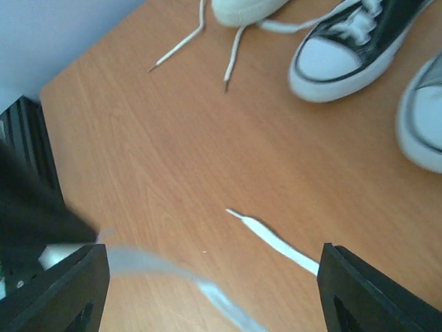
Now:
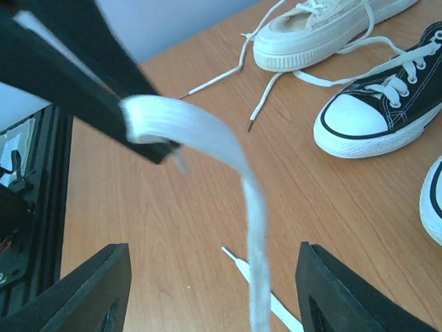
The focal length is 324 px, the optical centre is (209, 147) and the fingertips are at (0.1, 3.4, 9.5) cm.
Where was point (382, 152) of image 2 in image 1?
[357, 89]
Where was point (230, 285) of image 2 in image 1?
[242, 241]
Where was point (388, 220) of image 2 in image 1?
[372, 151]
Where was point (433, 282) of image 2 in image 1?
[420, 199]
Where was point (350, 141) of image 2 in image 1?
[326, 85]
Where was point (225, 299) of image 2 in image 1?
[241, 254]
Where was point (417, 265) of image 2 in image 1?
[405, 187]
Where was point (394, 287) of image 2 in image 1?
[387, 210]
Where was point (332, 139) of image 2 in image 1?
[309, 86]
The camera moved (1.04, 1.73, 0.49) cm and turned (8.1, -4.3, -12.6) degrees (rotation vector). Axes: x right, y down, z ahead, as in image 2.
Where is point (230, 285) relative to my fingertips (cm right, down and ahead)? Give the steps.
In image 1: (242, 241)
Lens distortion: small
Without the rotation = (242, 241) rotated by (-8.1, 4.3, 12.6) degrees = (241, 302)
Disparity in y = 302 - 285 = 17 px
Pixels from centre = 302 - 147 = 155 px
Depth = (focal length * move down - pixels from centre * move ahead) / disparity = (324 * 1.73 - 155 * 0.49) / 17 = (560.52 - 75.95) / 17 = 484.57 / 17 = 28.5 cm
Right of the camera = (x - centre x) * depth / focal length = (230 - 209) * 28.5 / 324 = 1.8 cm
Down from the camera = (y - centre y) * depth / focal length = (285 - 147) * 28.5 / 324 = 12.1 cm
Offset = (right, down, depth) - fingertips = (1.8, 12.1, 28.5) - (0.1, 3.4, 9.5) = (1.7, 8.7, 19.0) cm
Would the fingertips close on that exact spot? no
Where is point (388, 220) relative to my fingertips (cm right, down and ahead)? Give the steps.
In image 1: (372, 151)
Lens distortion: small
Without the rotation = (372, 151) rotated by (-8.1, 4.3, 12.6) degrees = (397, 239)
Disparity in y = 239 - 220 = 19 px
Pixels from centre = 239 - 147 = 92 px
Depth = (focal length * move down - pixels from centre * move ahead) / disparity = (324 * 1.73 - 92 * 0.49) / 19 = (560.52 - 45.08) / 19 = 515.44 / 19 = 27.1 cm
Right of the camera ≈ 15.1 cm
Down from the camera ≈ 6.2 cm
Offset = (right, down, depth) - fingertips = (15.1, 6.2, 27.1) - (0.1, 3.4, 9.5) = (15.0, 2.8, 17.6) cm
Would the fingertips close on that exact spot? no
